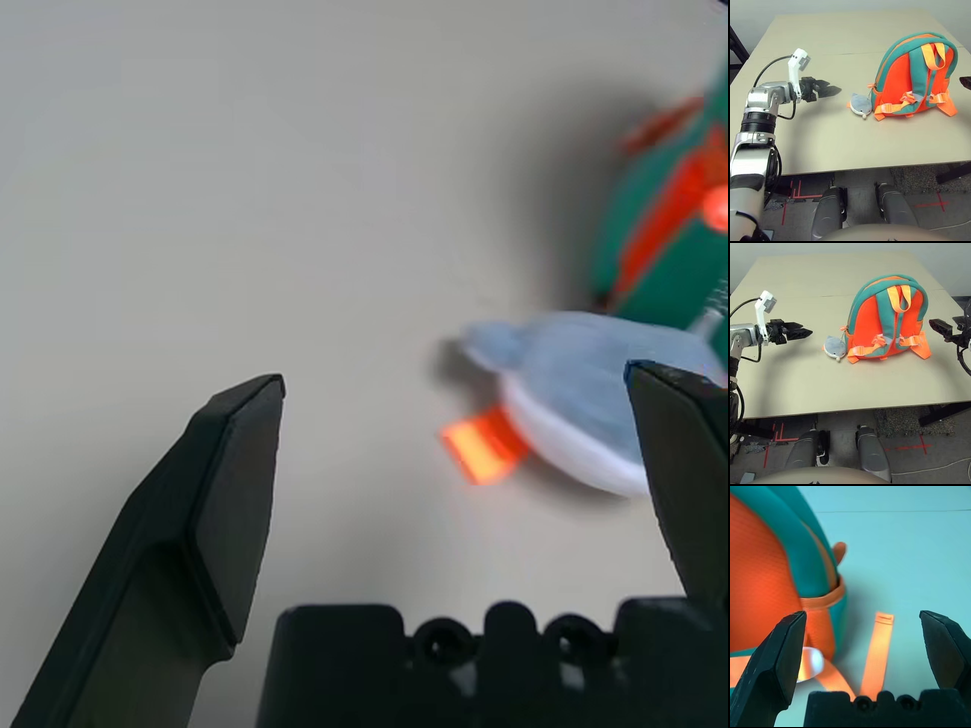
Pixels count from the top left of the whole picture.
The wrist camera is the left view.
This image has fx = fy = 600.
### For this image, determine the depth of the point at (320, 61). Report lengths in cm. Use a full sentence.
From the viewpoint of this photo, the point at (320, 61) is 35 cm away.

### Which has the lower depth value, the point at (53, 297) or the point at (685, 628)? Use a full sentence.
Comparing how far the point at (53, 297) and the point at (685, 628) are from the camera, the nearer is the point at (685, 628).

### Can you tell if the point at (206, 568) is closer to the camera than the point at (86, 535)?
yes

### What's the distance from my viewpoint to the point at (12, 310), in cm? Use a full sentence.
The depth at the point at (12, 310) is 21 cm.

